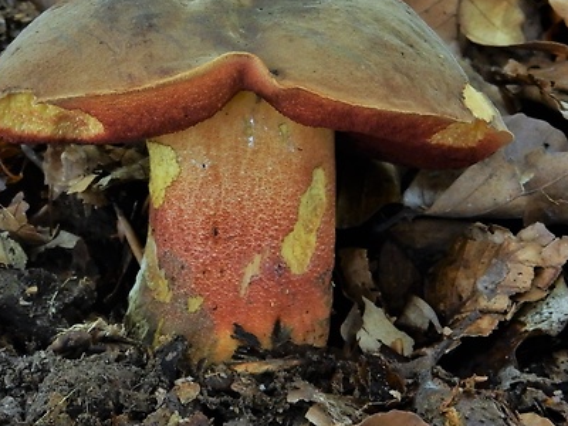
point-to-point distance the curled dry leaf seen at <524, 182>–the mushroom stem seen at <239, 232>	89 mm
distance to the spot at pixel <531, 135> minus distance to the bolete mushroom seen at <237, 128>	52 mm
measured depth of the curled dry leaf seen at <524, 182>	353 mm
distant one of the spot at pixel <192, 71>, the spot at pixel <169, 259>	The spot at pixel <169, 259>
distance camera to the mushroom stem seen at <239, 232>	319 mm
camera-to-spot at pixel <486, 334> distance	324 mm
